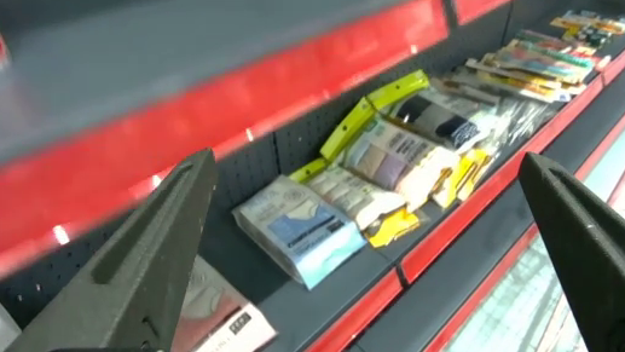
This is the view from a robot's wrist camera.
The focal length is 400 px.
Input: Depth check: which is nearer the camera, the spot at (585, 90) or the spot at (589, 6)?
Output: The spot at (585, 90)
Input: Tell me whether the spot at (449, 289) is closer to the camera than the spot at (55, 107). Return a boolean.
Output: False
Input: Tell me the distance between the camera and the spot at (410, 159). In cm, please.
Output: 70.6 centimetres
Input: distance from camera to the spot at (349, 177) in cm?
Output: 73.6 centimetres
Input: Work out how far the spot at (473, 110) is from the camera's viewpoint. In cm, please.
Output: 75.9 centimetres
